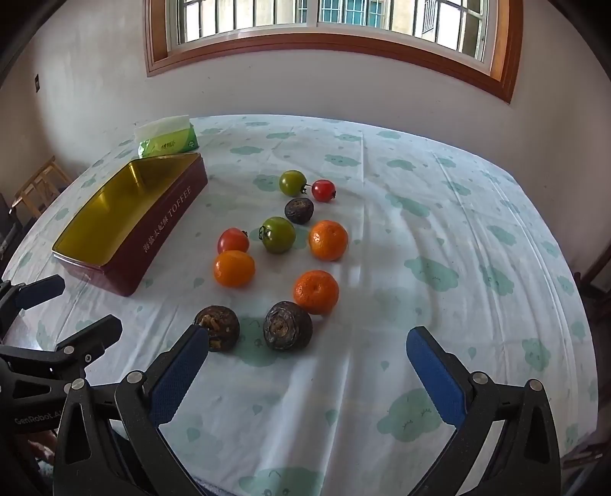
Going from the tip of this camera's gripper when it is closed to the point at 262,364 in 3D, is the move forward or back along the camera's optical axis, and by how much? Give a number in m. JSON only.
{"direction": "forward", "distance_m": 0.045}

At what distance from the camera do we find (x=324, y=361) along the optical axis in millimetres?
177

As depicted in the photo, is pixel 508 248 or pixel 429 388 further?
pixel 508 248

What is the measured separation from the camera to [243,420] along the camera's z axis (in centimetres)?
14.2

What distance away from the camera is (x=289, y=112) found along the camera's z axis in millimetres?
771

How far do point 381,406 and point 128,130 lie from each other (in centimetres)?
157.7

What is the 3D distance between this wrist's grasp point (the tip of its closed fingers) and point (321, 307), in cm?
6.1

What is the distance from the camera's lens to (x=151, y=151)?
0.384 m

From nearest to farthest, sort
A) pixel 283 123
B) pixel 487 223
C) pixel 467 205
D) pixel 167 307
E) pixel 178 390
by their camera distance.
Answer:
pixel 178 390 < pixel 167 307 < pixel 487 223 < pixel 467 205 < pixel 283 123

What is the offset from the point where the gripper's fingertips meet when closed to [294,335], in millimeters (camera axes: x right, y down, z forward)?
(-10, 21, 39)

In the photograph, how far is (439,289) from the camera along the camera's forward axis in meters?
0.225

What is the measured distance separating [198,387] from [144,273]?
14.9 cm

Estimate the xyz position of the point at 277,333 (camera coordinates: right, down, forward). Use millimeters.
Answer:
(-23, 58, 173)

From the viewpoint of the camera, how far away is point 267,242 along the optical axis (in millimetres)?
234

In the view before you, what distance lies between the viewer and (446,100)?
58.1cm

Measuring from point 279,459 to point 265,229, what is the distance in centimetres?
20.9

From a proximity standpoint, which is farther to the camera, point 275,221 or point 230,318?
point 275,221

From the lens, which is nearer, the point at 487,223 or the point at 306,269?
the point at 306,269

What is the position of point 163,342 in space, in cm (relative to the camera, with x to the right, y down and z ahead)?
(-13.1, 7.8, 17.6)

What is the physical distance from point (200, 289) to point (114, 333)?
113 millimetres

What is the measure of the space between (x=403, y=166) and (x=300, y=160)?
0.650ft

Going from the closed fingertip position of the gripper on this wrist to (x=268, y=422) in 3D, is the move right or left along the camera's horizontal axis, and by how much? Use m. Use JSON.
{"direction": "left", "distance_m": 0.030}

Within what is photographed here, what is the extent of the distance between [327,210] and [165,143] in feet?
1.261

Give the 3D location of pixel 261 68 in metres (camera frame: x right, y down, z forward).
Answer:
(-0.166, -0.704, 0.648)

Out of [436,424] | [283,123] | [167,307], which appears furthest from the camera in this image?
[283,123]

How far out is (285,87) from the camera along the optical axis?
0.700 meters

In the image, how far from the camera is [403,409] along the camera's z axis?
0.147 metres
